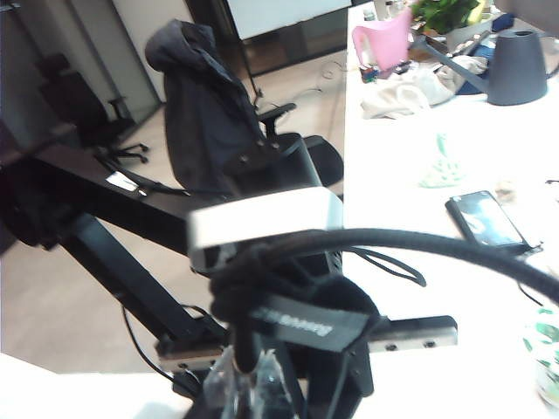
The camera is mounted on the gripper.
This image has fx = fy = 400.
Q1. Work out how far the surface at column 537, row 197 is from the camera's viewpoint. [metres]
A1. 0.73 m

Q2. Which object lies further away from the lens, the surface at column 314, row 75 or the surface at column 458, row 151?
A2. the surface at column 314, row 75

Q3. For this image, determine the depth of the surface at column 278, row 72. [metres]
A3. 5.09 m

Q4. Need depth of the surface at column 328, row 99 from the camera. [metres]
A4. 3.75 m

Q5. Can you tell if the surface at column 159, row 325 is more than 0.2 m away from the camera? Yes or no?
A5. yes

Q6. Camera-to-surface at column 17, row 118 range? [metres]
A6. 3.40 m

